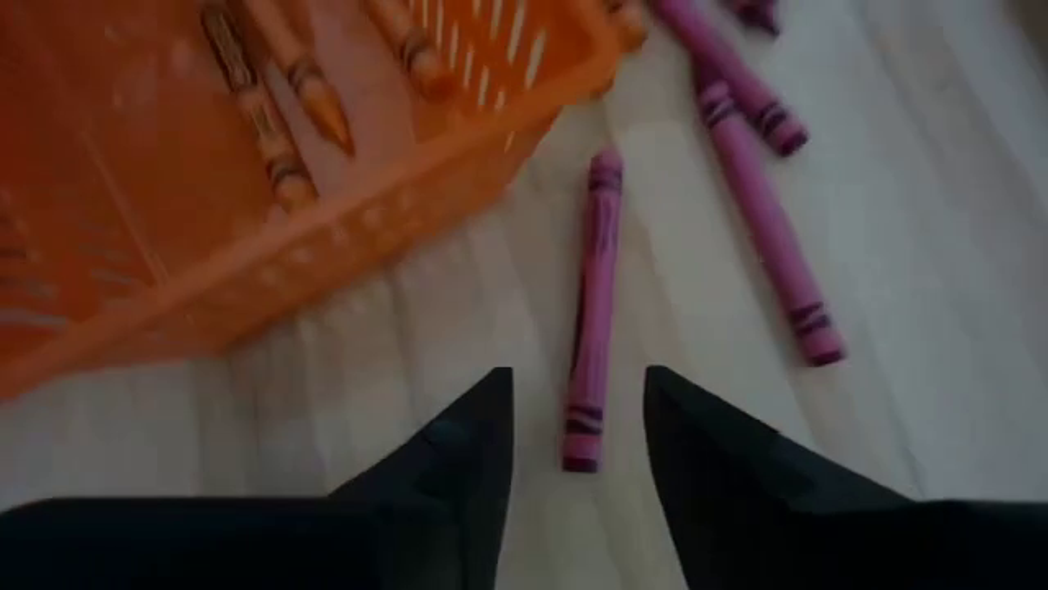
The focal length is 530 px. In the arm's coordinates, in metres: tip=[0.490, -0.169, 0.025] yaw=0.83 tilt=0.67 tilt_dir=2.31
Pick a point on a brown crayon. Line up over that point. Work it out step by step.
Brown crayon: pixel (285, 169)
Spot straight below the gripper: (570, 398)
Gap right in the image ≈ -0.071 m
Gap up in the image ≈ 0.053 m
Image right, in the arm's axes = (cos(yaw), sin(yaw)) = (cos(0.83), sin(0.83)) = (0.675, 0.738)
Image up, in the arm's axes = (-sin(yaw), cos(yaw)) = (-0.738, 0.675)
Move = gap right × image right + gap up × image up = -0.071 × (0.675, 0.738) + 0.053 × (-0.738, 0.675) = (-0.087, -0.017) m
Target = tip + move = (0.490, -0.169) + (-0.087, -0.017) = (0.403, -0.186) m
Distance to move = √((-0.087)² + (-0.017)²) = 0.089 m
Lined up before moving (within 0.02 m)? 0.089 ≥ 0.02, so no
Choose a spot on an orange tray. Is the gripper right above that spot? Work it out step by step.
Orange tray: pixel (158, 261)
Spot straight below the gripper: (570, 398)
Gap right in the image ≈ -0.101 m
Gap up in the image ≈ 0.032 m
Image right, in the arm's axes = (cos(yaw), sin(yaw)) = (cos(0.83), sin(0.83)) = (0.675, 0.738)
Image up, in the arm's axes = (-sin(yaw), cos(yaw)) = (-0.738, 0.675)
Move = gap right × image right + gap up × image up = -0.101 × (0.675, 0.738) + 0.032 × (-0.738, 0.675) = (-0.092, -0.053) m
Target = tip + move = (0.490, -0.169) + (-0.092, -0.053) = (0.398, -0.222) m
Distance to move = √((-0.092)² + (-0.053)²) = 0.106 m
Lined up (within 0.02 m)? 0.106 ≥ 0.02, so no
